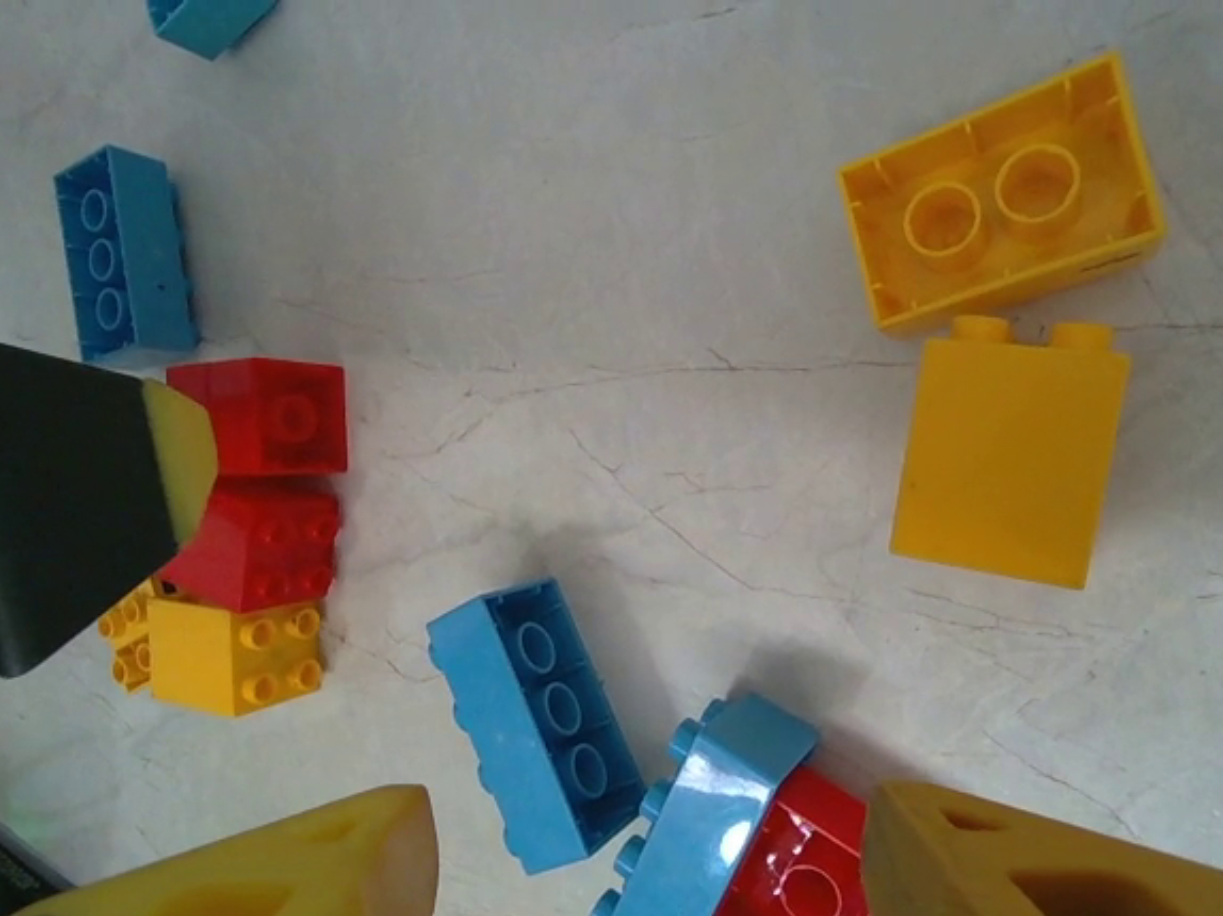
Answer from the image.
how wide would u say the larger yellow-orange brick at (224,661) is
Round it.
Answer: about 0.03 m
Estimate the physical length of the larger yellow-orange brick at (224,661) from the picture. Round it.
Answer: about 0.05 m
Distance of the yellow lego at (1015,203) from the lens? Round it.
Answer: about 0.15 m
